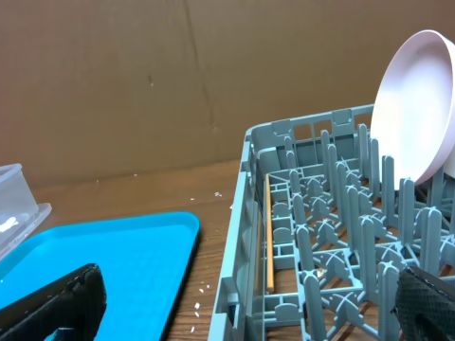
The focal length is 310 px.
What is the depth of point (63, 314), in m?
0.07
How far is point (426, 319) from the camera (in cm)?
8.0
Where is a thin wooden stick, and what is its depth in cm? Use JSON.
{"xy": [267, 186], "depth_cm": 48.0}
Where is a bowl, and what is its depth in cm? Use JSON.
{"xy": [421, 96], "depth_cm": 36.8}
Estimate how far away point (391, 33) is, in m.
0.52
